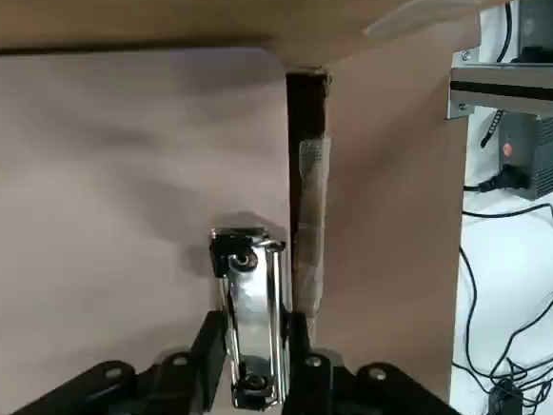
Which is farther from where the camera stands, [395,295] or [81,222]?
[395,295]

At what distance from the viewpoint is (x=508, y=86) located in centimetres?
35.7

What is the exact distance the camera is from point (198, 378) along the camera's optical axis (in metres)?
0.104

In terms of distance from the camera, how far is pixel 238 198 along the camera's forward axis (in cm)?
13.6

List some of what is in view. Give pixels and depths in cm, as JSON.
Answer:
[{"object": "box wall", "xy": [382, 217], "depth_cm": 47.6}, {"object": "silver clip", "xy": [254, 272], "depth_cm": 13.5}]

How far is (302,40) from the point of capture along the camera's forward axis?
0.129 m

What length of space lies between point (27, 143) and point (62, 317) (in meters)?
0.069

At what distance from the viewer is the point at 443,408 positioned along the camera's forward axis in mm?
87

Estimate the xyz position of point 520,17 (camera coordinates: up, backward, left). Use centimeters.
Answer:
(22.5, -43.5, -28.8)

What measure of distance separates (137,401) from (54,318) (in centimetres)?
8.6

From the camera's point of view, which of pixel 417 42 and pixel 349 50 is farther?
pixel 417 42

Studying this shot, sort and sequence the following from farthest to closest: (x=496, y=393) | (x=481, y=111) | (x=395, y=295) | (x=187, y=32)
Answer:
(x=496, y=393) > (x=395, y=295) > (x=481, y=111) > (x=187, y=32)

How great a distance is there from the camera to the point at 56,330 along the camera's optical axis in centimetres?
14.8

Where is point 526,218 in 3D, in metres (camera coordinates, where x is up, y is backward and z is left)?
(-0.017, -0.567, -0.389)

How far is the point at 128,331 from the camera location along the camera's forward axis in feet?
0.490

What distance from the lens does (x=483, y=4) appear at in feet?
0.347

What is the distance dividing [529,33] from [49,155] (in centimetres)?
51.9

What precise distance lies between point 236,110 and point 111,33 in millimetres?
44
